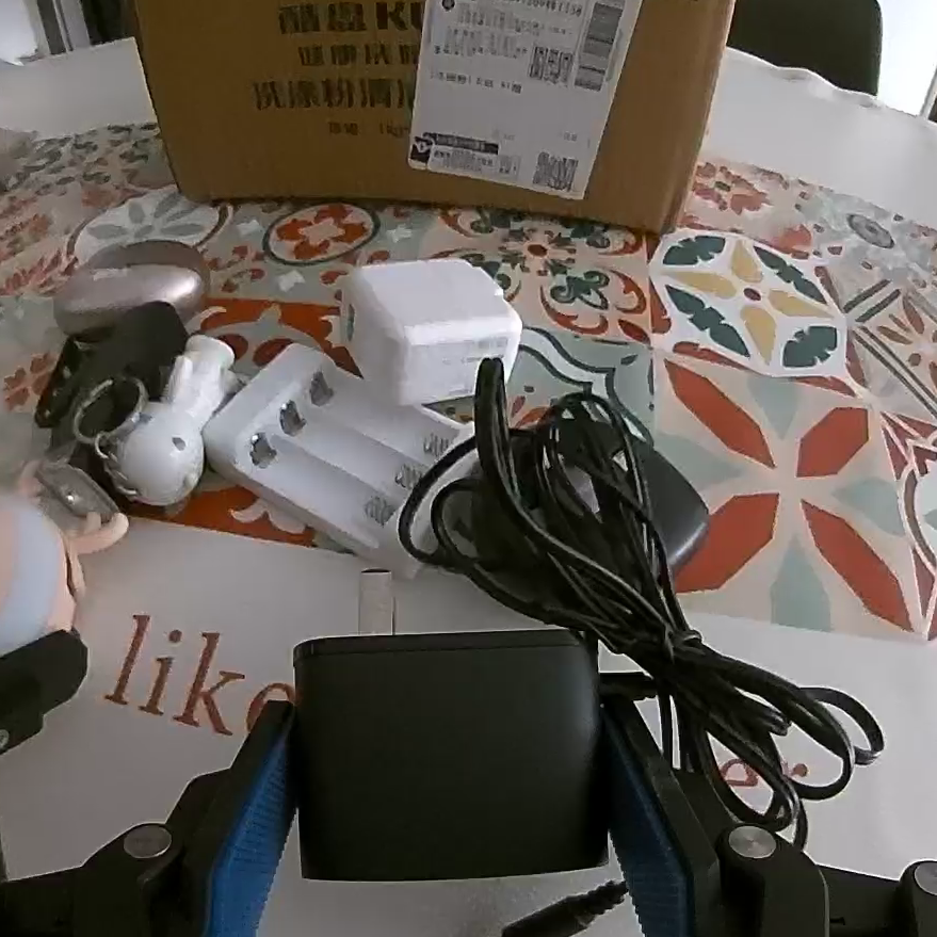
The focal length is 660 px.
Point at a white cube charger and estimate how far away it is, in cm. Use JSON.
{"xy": [429, 330], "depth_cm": 17.1}
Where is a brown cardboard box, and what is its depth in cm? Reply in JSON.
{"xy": [429, 37], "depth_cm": 18.6}
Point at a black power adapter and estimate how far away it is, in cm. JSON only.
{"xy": [447, 752], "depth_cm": 10.2}
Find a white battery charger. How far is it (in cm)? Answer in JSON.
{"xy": [333, 442], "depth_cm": 18.7}
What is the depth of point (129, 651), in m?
0.16
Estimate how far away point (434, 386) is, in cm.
18.4
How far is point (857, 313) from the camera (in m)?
0.24
